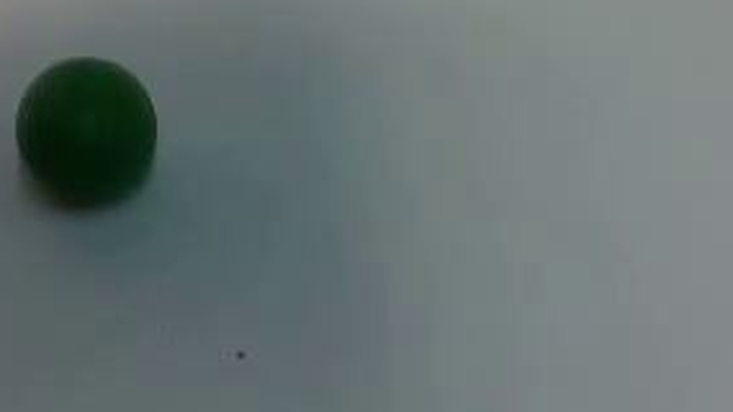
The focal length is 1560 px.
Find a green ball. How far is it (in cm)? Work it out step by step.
Position in the image: (88, 124)
Endpoints: (86, 60), (86, 207)
Size in pixels = 207 - 60 = 147 px
Actual size: about 4.5 cm
Depth = focal length * actual size / size in pixels = 1560 * 4.5 / 147 = 47.8 cm
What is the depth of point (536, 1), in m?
0.547
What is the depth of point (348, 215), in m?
0.487
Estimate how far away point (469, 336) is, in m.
0.454
